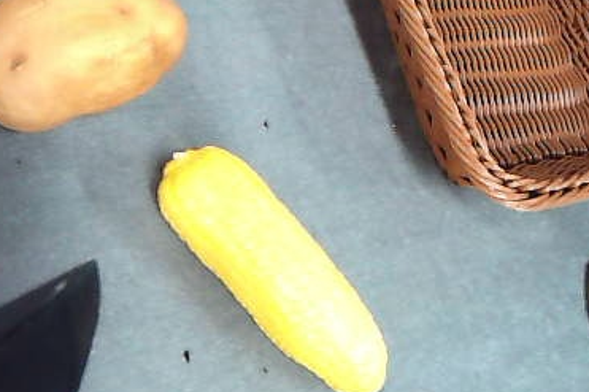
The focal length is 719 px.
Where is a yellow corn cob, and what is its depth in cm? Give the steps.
Position in the image: (273, 266)
Edge pixels: (173, 154), (381, 390)
Apparent size = √((381 − 173)² + (390 − 154)²) = 315 px
Actual size ≈ 13.8 cm
Depth = focal length × actual size / apparent size = 719 × 13.8 / 315 = 31.5 cm
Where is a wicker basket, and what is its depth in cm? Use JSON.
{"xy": [493, 167], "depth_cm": 34.5}
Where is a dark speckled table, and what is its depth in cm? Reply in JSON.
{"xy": [303, 72], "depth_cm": 40.3}
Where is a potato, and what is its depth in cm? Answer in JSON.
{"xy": [72, 46], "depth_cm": 29.1}
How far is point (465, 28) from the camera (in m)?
0.46
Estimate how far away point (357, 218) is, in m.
0.38
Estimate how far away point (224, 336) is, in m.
0.32
